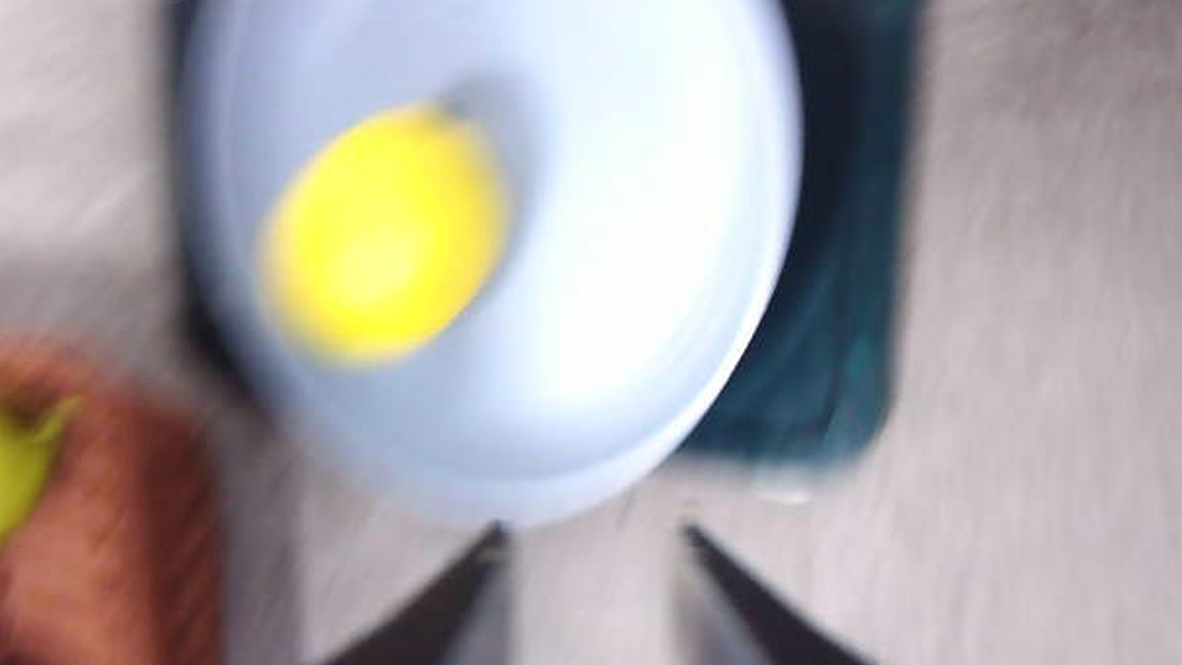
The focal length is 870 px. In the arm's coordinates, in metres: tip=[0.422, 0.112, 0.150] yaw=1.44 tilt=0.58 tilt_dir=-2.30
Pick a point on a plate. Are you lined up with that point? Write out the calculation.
Plate: pixel (658, 203)
Spot straight below the gripper: (822, 462)
Offset right in the picture ≈ -0.043 m
Offset up in the picture ≈ 0.070 m
Picture right, in the arm's axes = (cos(yaw), sin(yaw)) = (cos(1.44), sin(1.44)) = (0.130, 0.991)
Picture up, in the arm's axes = (-sin(yaw), cos(yaw)) = (-0.991, 0.130)
Move = offset right × picture right + offset up × picture up = -0.043 × (0.130, 0.991) + 0.070 × (-0.991, 0.130) = (-0.075, -0.034) m
Target = tip + move = (0.422, 0.112) + (-0.075, -0.034) = (0.347, 0.078) m
Distance to move = √((-0.075)² + (-0.034)²) = 0.082 m
Lined up (within 0.02 m)? 0.082 ≥ 0.02, so no
